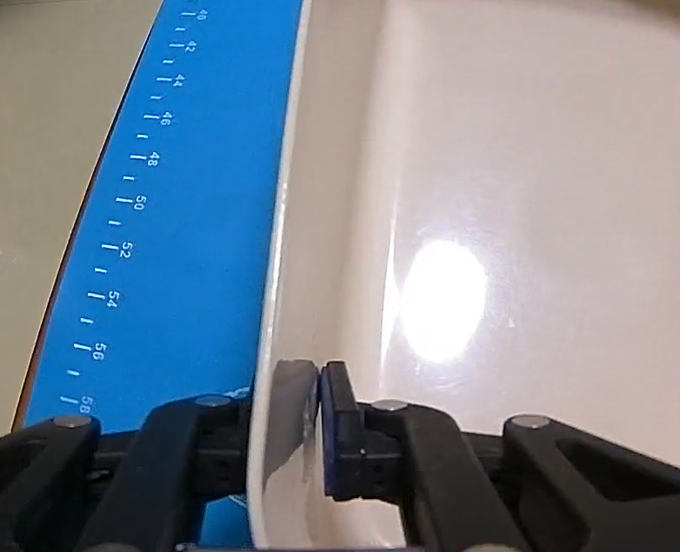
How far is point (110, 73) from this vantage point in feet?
2.67

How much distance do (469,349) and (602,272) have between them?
2.32 inches

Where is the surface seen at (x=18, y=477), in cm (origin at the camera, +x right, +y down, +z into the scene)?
(-4.0, 2.6, 7.1)

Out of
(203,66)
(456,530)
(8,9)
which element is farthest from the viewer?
(8,9)

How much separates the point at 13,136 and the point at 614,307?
804 mm

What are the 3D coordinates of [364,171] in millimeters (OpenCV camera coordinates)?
(9, -37, 225)

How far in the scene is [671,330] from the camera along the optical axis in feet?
0.70

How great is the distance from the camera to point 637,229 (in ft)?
0.75

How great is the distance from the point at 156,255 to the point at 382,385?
0.09 metres

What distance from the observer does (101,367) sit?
0.21 metres

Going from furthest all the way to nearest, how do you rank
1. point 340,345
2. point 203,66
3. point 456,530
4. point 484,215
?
1. point 203,66
2. point 484,215
3. point 340,345
4. point 456,530

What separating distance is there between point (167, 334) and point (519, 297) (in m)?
0.12

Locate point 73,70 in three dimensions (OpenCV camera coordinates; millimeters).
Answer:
(-375, -284, 819)

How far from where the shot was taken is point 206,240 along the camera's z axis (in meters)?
0.23

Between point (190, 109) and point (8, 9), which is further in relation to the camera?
point (8, 9)

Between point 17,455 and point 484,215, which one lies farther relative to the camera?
point 484,215

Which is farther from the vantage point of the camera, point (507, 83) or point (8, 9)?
point (8, 9)

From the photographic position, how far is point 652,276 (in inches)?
8.69

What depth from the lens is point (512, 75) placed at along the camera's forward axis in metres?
0.26

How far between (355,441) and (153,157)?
0.17 m

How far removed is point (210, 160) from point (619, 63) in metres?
0.18

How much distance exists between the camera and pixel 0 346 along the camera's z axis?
673 millimetres

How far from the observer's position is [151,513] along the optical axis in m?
0.07
